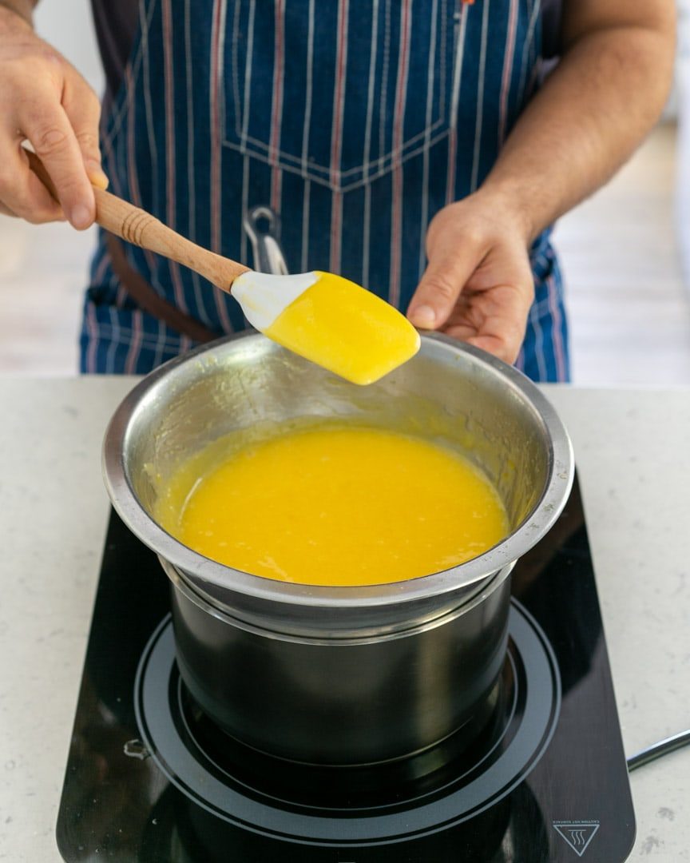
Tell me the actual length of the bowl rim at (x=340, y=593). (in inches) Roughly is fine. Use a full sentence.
Based on the photo, the length of the bowl rim at (x=340, y=593) is estimated at 9 in.
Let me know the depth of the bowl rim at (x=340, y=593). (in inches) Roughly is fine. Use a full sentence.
The bowl rim at (x=340, y=593) lies at roughly 29 in from the camera.
